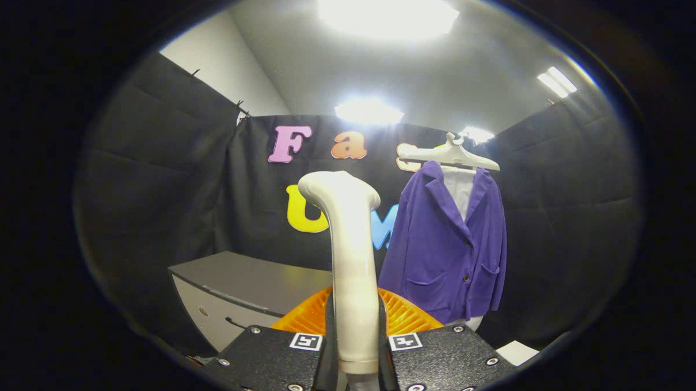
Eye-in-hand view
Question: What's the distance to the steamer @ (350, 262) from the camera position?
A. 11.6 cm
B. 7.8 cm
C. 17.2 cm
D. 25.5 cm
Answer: A

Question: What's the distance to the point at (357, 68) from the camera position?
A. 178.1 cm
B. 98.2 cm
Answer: A

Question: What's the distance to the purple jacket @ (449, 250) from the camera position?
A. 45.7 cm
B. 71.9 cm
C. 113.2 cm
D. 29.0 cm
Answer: A

